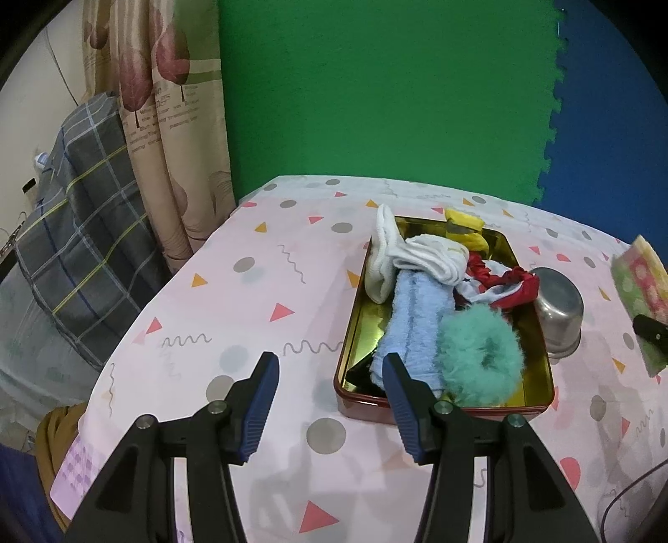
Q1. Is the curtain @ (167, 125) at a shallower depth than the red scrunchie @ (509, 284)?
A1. No

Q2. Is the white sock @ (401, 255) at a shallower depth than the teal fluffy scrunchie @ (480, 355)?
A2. No

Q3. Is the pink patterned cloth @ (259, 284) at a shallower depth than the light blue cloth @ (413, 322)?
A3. No

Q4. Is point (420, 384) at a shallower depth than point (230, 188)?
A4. Yes

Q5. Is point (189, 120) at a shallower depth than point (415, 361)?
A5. No

